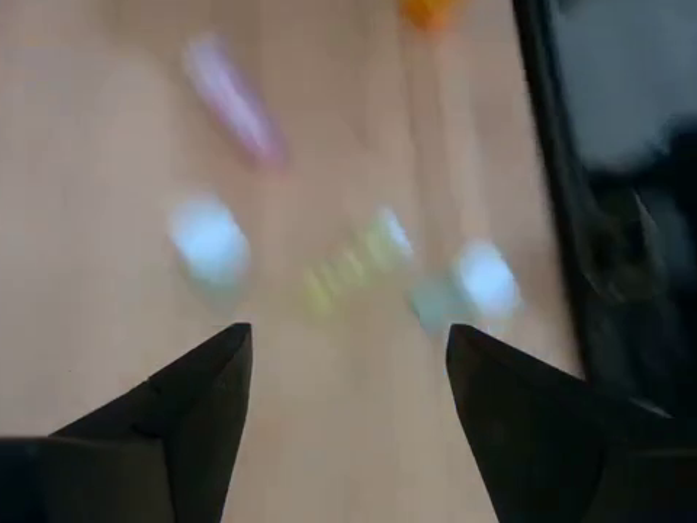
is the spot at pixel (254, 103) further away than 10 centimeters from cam Yes
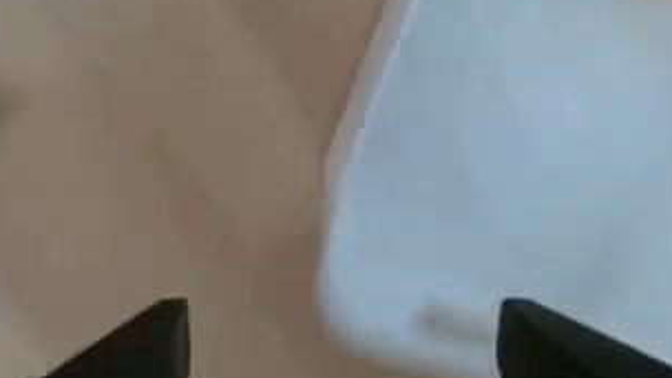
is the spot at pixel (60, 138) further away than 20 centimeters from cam Yes
